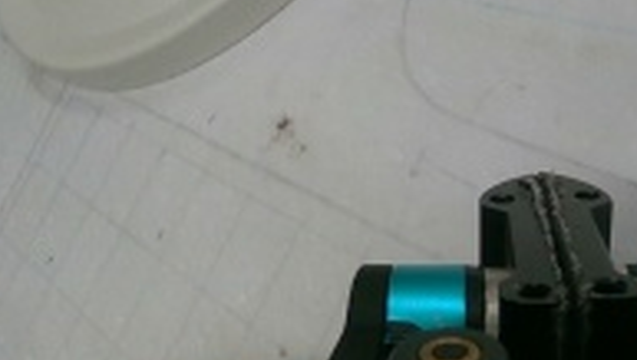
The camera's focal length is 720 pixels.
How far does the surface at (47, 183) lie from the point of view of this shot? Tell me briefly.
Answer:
23.3 cm from the camera.
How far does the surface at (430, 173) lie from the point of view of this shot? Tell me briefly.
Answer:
13.7 cm from the camera.
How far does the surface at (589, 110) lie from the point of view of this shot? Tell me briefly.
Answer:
11.8 cm from the camera.
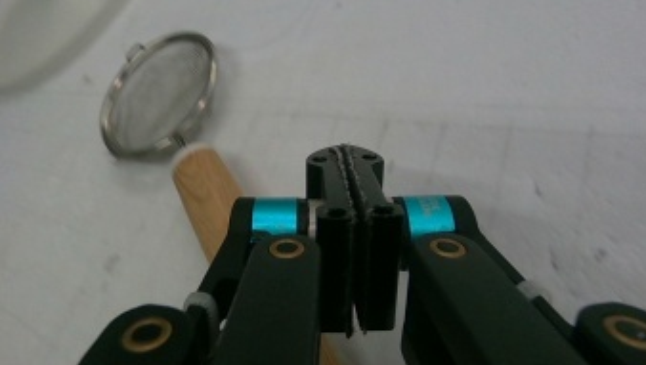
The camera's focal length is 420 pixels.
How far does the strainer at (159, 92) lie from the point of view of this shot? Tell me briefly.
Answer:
21.3 cm from the camera.
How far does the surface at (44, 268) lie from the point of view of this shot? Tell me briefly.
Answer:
19.7 cm from the camera.
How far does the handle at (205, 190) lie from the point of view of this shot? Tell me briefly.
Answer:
14.3 cm from the camera.
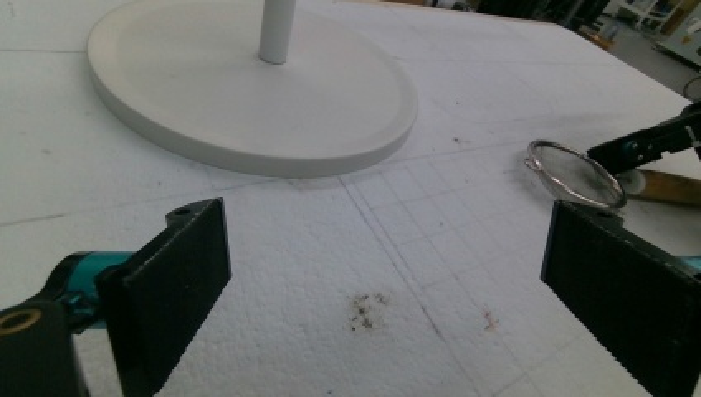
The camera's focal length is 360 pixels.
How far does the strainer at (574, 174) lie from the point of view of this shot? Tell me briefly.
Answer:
26.5 cm from the camera.
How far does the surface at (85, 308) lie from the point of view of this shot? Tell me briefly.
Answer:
6.2 cm from the camera.
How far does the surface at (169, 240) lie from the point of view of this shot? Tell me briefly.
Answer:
6.8 cm from the camera.
